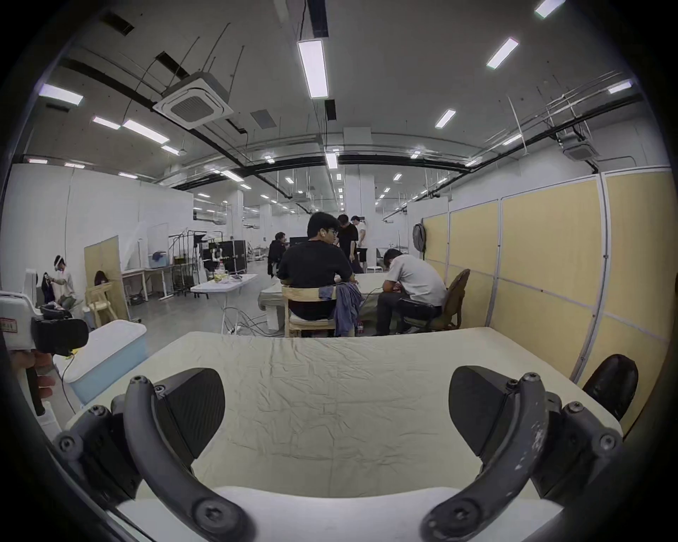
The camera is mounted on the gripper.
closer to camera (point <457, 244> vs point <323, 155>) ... point <457, 244>
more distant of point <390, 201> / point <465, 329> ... point <390, 201>
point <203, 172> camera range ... 5.8 meters
